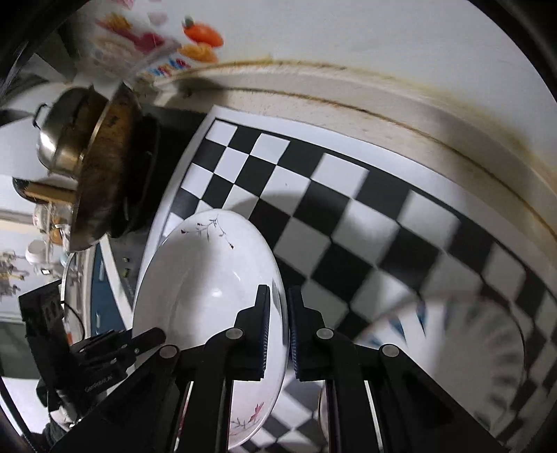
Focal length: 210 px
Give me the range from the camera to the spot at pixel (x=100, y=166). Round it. 18 centimetres from the camera.
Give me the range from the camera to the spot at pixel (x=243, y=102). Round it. 26 centimetres from the camera.
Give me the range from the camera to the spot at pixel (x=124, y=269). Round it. 39 centimetres from the camera.
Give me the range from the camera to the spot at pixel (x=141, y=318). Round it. 19 centimetres from the camera.
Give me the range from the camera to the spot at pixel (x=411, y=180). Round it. 15 centimetres from the camera.
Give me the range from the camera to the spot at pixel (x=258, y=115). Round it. 24 centimetres from the camera.
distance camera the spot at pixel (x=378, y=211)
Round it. The camera is 16 centimetres from the spot at pixel (x=378, y=211).
